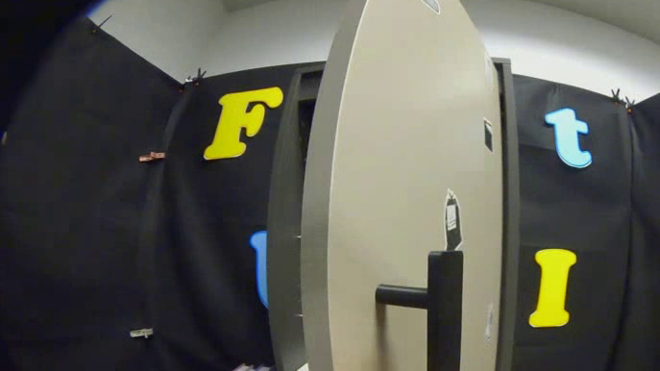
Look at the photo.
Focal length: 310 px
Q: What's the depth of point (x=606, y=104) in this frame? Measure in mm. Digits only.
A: 869
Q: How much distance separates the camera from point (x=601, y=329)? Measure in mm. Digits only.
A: 649
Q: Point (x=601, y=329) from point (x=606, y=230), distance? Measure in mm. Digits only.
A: 435
